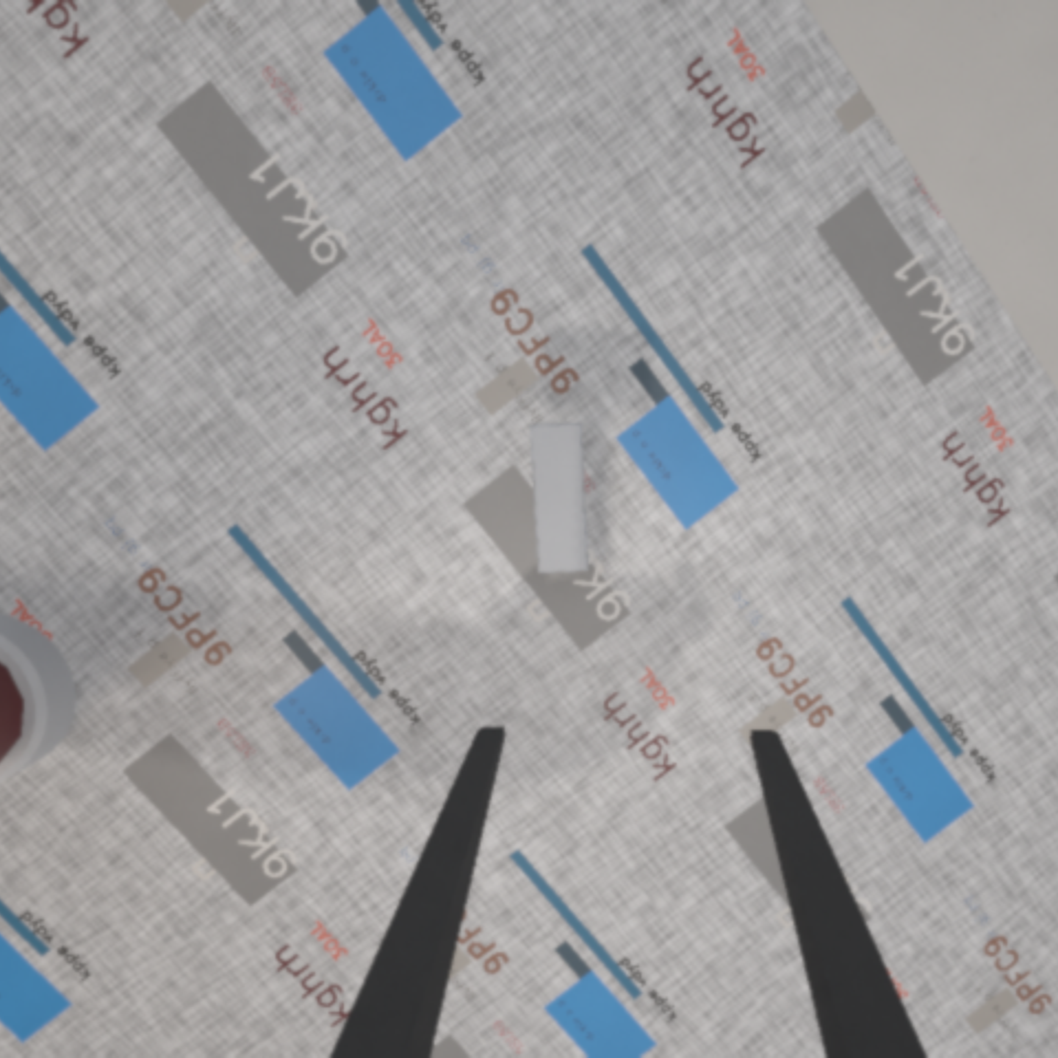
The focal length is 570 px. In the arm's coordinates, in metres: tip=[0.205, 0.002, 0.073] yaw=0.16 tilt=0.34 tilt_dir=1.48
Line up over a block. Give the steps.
Block: at (558, 497)
Where the gripper would land: (600, 599)
Error right in the image ≈ -0.022 m
Error up in the image ≈ 0.058 m
Image right, in the arm's axes = (cos(yaw), sin(yaw)) = (cos(0.16), sin(0.16)) = (0.987, 0.159)
Image up, in the arm's axes = (-sin(yaw), cos(yaw)) = (-0.159, 0.987)
Move = error right × image right + error up × image up = -0.022 × (0.987, 0.159) + 0.058 × (-0.159, 0.987) = (-0.031, 0.054) m
New position = tip + move = (0.205, 0.002) + (-0.031, 0.054) = (0.174, 0.056) m
Length of the move = √((-0.031)² + 0.054²) = 0.062 m
Lined up already (within 0.02 m)? 0.062 ≥ 0.02, so no
